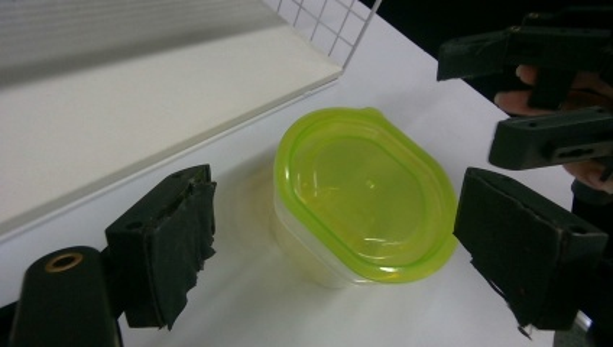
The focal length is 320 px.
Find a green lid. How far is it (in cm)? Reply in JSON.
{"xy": [365, 188], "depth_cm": 16.7}
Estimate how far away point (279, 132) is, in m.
0.250
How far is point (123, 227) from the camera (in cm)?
6.5
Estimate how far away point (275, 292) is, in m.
0.175
